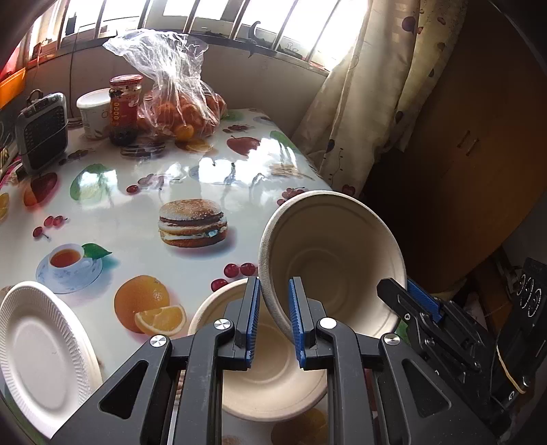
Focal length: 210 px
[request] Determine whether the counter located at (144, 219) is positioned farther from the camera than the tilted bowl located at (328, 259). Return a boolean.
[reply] True
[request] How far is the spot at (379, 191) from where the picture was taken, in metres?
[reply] 0.933
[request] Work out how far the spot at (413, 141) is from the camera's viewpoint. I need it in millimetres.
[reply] 747
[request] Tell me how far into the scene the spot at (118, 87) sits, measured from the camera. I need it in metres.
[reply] 0.221
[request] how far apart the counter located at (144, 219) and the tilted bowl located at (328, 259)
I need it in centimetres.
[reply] 22.9
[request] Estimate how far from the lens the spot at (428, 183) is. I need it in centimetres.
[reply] 72.8
